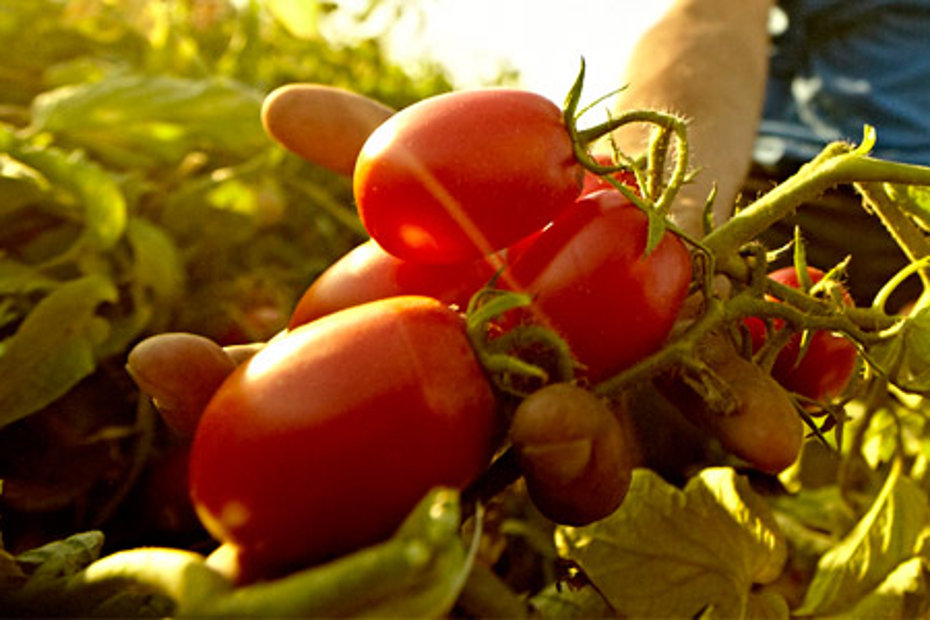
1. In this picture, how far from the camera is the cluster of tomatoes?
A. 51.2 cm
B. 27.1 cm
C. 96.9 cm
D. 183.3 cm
B
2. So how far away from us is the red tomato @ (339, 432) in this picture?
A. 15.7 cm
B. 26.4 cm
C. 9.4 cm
B
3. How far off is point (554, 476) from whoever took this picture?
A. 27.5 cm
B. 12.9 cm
A
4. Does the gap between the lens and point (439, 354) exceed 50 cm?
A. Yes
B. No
B
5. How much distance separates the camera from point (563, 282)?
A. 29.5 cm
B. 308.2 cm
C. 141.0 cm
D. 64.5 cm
A
